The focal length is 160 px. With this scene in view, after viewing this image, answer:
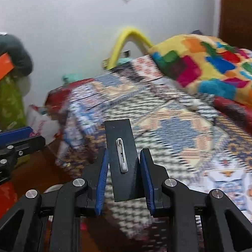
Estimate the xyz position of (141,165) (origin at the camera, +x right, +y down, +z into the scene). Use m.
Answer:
(0.011, 0.027, 0.105)

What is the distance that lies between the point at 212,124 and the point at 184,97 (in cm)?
16.2

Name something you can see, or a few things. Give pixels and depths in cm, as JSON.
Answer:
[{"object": "flat black card", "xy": [122, 152], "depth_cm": 12.4}]

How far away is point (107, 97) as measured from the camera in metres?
0.544

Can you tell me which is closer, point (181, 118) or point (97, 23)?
point (181, 118)

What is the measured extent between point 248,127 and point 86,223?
32.80 inches

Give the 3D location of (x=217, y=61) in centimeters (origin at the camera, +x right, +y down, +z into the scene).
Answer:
(49.0, -33.1, 66.6)

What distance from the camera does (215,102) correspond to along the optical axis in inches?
21.33

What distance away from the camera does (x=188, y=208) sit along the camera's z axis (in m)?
0.059

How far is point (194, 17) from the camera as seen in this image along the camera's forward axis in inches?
65.06

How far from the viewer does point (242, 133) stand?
0.394m

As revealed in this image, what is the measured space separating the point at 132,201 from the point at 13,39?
3.102 feet

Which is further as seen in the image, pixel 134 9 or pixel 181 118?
pixel 134 9

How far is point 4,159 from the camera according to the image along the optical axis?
0.105 m

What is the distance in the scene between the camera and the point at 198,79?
25.33 inches

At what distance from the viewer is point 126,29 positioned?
1.231 metres

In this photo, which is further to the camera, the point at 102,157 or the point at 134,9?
the point at 134,9

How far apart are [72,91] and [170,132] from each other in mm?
373
